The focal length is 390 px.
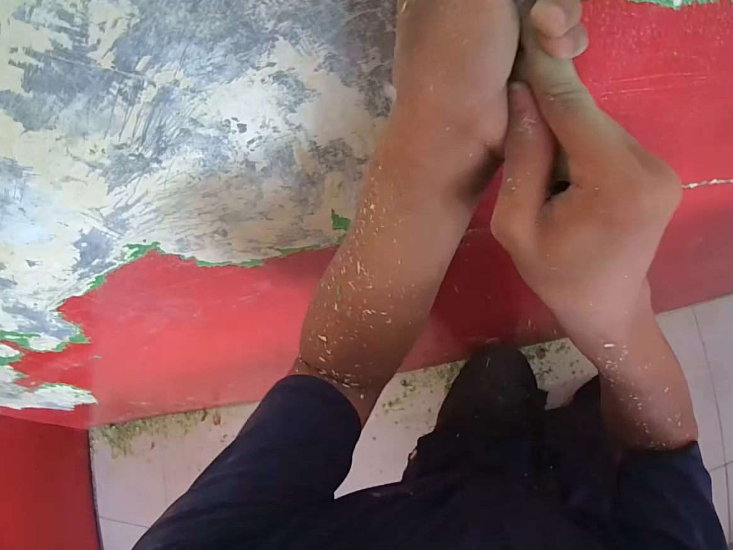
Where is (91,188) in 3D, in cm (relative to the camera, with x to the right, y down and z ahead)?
(-22.0, -7.8, 25.0)

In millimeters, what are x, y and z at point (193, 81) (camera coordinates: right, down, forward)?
(-104, -120, 199)

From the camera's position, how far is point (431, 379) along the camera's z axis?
97.7cm

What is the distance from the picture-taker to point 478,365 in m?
0.820

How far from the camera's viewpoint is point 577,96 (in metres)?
0.115

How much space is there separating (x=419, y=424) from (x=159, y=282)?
0.758 m

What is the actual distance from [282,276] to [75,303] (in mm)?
294

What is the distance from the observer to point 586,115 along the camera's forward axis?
0.113m

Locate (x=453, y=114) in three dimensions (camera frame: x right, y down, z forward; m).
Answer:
(0.032, -0.062, 0.138)

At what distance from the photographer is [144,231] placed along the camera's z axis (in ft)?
1.050

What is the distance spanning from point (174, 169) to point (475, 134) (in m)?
0.222

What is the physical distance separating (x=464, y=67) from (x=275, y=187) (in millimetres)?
213

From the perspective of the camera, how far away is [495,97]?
0.132 m

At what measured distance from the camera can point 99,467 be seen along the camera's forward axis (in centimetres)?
135.5

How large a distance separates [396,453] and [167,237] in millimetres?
825

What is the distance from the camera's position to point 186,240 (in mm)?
352

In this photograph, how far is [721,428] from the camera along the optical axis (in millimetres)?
620
